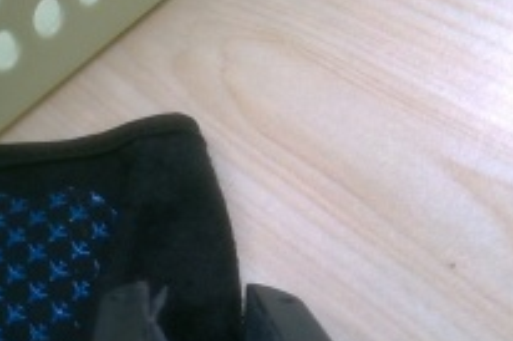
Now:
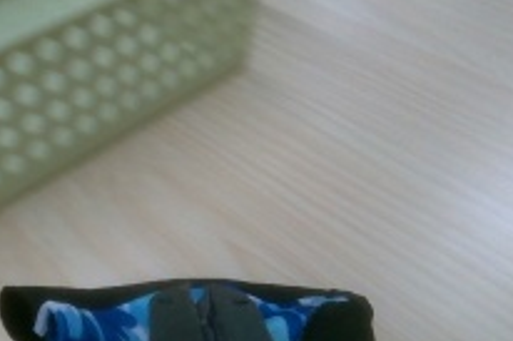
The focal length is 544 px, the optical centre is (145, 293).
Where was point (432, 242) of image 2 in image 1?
out of view
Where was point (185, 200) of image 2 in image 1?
[335, 90]
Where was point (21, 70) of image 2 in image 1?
out of view
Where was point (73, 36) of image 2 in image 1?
out of view
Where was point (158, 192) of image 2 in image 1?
[279, 81]
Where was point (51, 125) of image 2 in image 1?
out of view
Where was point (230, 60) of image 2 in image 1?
out of view
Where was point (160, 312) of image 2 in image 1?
on the gripper
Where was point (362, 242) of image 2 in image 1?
out of view
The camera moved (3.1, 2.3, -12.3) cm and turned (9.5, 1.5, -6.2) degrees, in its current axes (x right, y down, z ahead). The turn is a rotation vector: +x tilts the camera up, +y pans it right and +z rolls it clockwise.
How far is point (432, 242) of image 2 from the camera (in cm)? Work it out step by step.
Same point in image 1: out of view, so can't triangulate
Depth by eye ≈ 25.0 cm
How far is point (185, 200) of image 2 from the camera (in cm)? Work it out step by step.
Same point in image 1: (335, 90)
Lens distortion: small
Corrected for the turn = (335, 90) rotated by (-9.5, -1.5, 6.2) degrees = (326, 208)
Disparity in x = 326 - 185 = 141 px
Pixels from centre = 326 - 145 = 181 px
Depth = (focal length * move right - pixels from centre * move ahead) / disparity = (544 * 3.1 - 181 * (-12.3)) / 141 = (1686.4 - (-2226.3)) / 141 = 3912.7 / 141 = 27.7 cm
